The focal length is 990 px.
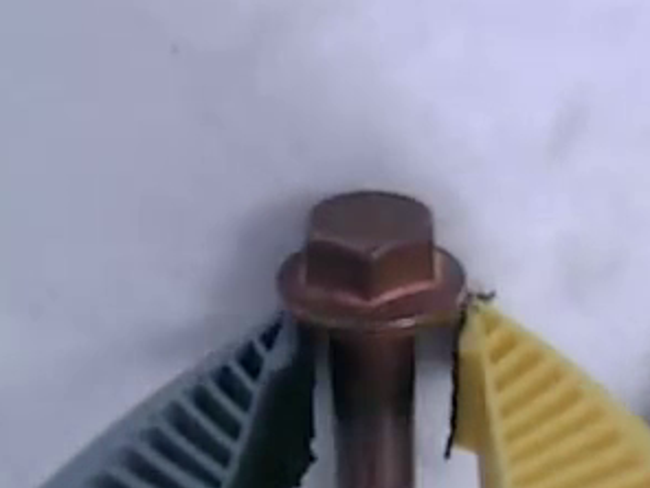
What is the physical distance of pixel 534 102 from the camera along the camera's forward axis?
0.396 feet

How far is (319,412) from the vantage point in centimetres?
13.3

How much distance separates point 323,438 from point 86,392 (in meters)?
0.032

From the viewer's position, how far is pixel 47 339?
132 millimetres

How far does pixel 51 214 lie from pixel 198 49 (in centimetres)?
2.8

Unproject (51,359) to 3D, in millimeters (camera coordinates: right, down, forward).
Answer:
(-36, 15, 133)

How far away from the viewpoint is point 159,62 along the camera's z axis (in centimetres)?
12.1

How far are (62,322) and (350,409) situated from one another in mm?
40

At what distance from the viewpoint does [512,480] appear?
3.85 inches

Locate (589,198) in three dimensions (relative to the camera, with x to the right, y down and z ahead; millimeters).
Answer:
(34, -6, 125)

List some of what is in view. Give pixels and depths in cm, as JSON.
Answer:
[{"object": "copper straddled bolt", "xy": [374, 469], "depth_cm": 12.5}]

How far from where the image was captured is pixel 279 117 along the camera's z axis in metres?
0.122

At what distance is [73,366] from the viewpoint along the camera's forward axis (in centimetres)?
13.4

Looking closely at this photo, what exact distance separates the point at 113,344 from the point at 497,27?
0.064 m

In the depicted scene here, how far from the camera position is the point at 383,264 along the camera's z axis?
0.109 metres
